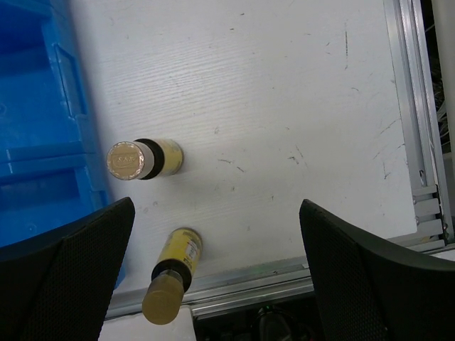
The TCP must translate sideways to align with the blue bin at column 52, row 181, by 21.3 cm left.
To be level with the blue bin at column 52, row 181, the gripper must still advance 12.8 cm.
